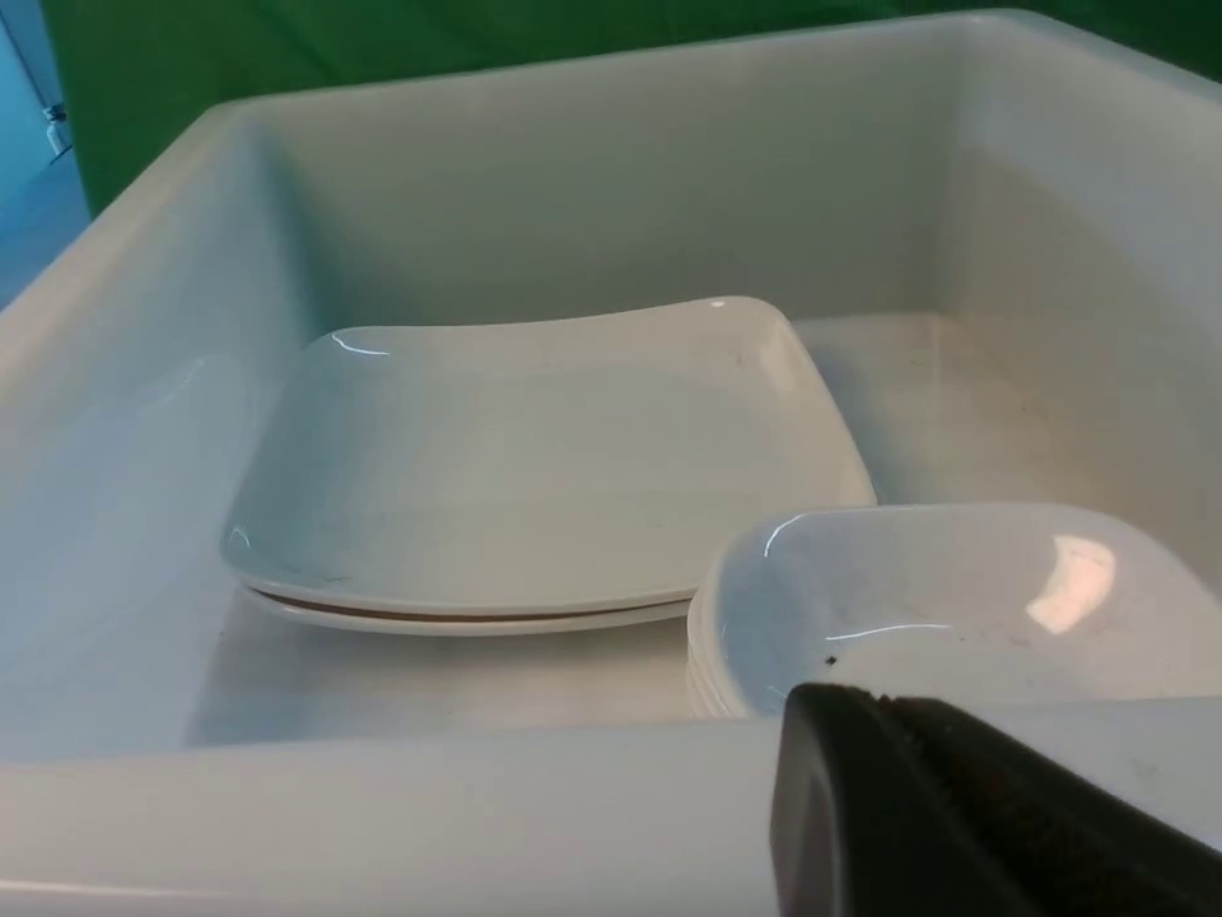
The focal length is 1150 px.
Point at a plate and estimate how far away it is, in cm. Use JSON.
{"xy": [513, 469], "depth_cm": 48.5}
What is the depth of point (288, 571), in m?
0.427
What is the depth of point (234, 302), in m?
0.494
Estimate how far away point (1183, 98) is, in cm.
38.2
